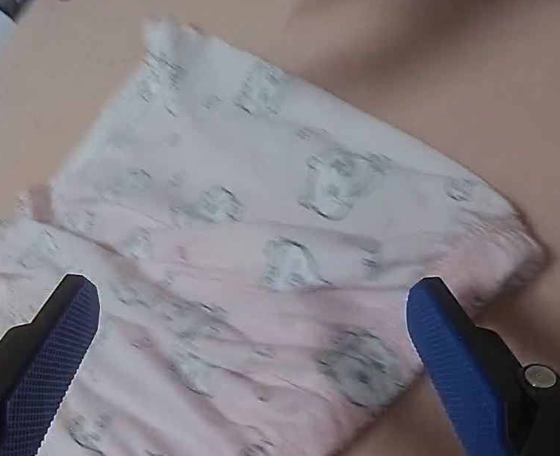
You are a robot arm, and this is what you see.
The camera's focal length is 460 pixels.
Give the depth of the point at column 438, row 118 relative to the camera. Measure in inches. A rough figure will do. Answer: ~8 in
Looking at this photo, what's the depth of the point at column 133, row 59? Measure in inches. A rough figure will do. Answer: ~16 in
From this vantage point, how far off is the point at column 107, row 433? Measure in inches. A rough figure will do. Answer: ~9 in
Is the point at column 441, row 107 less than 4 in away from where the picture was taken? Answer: No
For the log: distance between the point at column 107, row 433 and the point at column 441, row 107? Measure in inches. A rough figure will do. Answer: ~10 in
